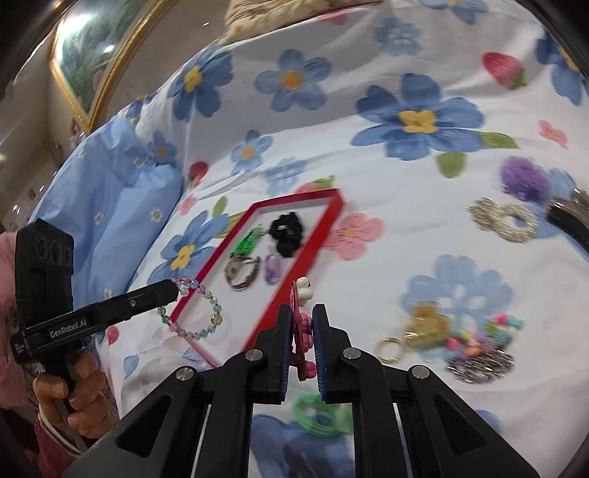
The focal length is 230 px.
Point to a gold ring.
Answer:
(388, 347)

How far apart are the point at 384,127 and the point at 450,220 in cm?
28.1

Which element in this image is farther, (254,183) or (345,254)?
(254,183)

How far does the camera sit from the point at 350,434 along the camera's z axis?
0.120 metres

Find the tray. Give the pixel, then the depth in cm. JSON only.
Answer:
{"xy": [313, 253], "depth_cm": 28.6}

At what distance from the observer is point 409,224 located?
0.246 metres

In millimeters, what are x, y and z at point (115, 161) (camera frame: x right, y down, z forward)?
(-753, -372, 644)

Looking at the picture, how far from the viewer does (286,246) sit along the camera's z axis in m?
0.314

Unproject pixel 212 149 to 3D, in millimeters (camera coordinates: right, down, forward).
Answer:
(-268, -320, 617)

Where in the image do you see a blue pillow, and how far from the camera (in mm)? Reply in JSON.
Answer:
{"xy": [110, 191], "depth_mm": 650}

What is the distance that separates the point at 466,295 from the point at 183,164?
0.858 metres

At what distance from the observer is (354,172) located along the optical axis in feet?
1.173

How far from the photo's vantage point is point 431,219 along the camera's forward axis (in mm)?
233

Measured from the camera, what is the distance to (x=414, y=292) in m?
0.195

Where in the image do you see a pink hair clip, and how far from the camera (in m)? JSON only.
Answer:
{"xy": [299, 323], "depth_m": 0.116}

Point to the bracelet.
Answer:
(206, 317)

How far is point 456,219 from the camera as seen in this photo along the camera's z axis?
8.40 inches

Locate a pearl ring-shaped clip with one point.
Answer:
[504,218]

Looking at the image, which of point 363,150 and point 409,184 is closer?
point 409,184

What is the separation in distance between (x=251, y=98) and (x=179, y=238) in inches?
16.59

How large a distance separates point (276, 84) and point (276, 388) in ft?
1.878

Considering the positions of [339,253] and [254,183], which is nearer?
[339,253]

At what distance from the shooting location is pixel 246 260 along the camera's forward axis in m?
0.371
